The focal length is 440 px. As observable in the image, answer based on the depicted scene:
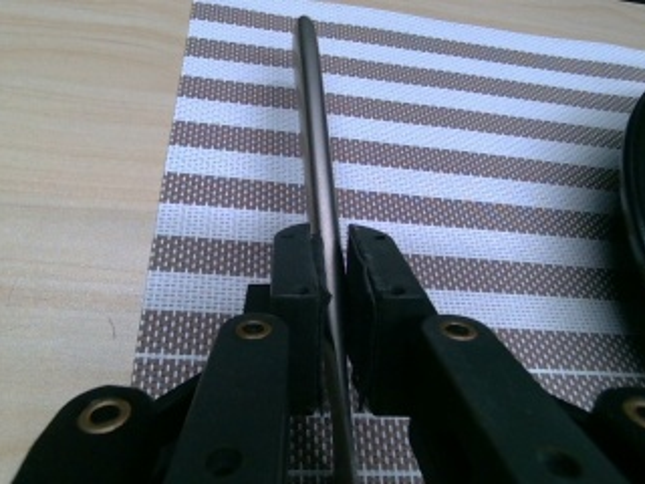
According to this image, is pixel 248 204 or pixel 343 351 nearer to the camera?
pixel 343 351

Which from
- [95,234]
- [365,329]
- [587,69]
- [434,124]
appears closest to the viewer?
[365,329]

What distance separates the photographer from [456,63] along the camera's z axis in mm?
191

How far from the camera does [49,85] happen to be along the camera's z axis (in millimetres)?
142

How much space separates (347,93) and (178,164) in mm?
71

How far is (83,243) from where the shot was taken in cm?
11.7

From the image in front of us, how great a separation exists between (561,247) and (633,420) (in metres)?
0.103

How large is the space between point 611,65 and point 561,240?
0.389 feet

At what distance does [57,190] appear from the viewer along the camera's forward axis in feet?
0.404

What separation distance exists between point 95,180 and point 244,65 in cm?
7.3

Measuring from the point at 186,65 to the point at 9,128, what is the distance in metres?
0.063

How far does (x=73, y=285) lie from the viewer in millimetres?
110

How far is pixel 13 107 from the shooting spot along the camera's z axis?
5.30 inches

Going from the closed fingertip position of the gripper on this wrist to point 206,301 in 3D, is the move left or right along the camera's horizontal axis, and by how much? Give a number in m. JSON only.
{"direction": "left", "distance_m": 0.033}

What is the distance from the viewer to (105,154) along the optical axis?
0.133m

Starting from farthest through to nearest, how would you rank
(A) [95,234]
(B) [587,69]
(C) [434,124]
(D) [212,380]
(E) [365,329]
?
(B) [587,69] → (C) [434,124] → (A) [95,234] → (E) [365,329] → (D) [212,380]

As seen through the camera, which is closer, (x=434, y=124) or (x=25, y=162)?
(x=25, y=162)

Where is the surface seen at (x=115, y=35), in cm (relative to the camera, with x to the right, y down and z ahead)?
(-7.8, -7.8, 16.0)

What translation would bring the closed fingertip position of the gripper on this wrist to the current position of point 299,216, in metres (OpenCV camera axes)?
(-0.009, -0.015, 0.021)

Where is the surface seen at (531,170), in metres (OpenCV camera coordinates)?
(0.077, -0.026, 0.166)

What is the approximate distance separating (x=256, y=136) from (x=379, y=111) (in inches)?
1.93

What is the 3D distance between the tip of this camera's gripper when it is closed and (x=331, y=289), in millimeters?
18

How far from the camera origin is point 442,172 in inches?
6.16

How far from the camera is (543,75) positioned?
0.653 ft

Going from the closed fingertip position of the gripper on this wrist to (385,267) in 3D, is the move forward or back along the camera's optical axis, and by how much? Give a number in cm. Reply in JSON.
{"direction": "back", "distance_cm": 2.7}

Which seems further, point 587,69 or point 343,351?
point 587,69

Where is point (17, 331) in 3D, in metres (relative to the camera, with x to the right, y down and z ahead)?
(-0.075, 0.022, 0.102)
